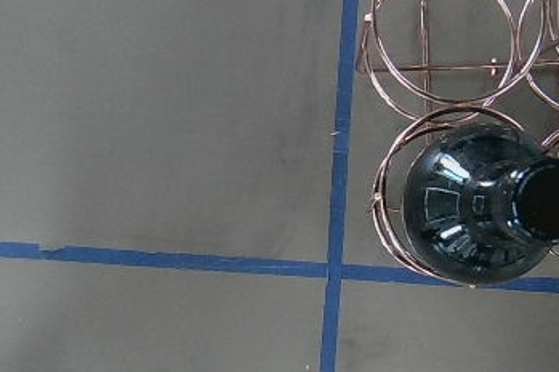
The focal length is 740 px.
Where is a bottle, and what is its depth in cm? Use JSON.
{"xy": [487, 204], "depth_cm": 28.0}
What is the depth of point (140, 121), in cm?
47.1
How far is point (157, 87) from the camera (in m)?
0.47
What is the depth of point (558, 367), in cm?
49.1
